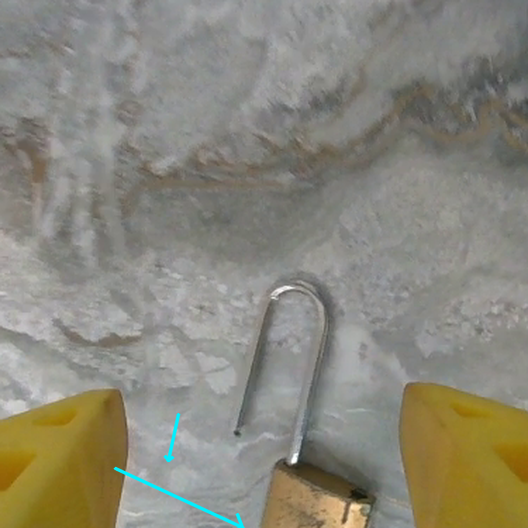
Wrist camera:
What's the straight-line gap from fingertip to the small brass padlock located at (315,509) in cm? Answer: Around 7.7 cm
